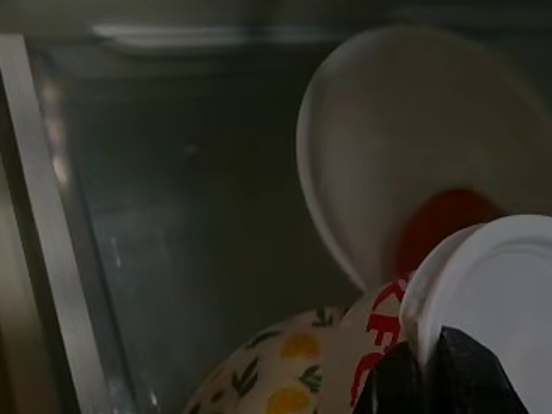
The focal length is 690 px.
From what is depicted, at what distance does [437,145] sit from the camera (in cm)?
34.2

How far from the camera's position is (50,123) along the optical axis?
32.2 cm

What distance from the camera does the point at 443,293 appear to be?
0.352 feet

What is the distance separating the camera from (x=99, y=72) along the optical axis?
1.105 ft

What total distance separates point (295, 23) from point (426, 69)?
2.88 inches

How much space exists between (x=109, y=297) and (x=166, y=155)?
0.235 feet

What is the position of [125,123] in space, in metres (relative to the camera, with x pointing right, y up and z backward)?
(-0.068, 0.038, -0.334)

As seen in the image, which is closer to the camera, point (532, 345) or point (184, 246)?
point (532, 345)

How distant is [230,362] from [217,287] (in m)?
0.040

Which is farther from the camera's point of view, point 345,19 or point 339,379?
point 345,19

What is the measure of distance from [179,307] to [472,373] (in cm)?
23.3

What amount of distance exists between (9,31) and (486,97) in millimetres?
221

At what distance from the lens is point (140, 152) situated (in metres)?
0.331

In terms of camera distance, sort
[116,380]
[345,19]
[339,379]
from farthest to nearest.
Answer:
1. [345,19]
2. [116,380]
3. [339,379]

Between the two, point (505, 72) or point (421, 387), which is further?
point (505, 72)

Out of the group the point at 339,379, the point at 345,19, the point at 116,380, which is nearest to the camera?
the point at 339,379

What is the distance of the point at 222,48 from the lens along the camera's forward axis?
357 mm

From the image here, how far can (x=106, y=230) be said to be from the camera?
31.5 centimetres

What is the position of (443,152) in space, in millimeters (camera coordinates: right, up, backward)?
(84, 27, -341)

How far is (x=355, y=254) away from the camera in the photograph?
1.020 feet

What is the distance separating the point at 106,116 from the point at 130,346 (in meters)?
0.107

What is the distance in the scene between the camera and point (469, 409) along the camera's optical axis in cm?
8.0

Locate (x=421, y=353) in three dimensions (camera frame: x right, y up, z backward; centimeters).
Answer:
(2.1, -2.1, -9.8)
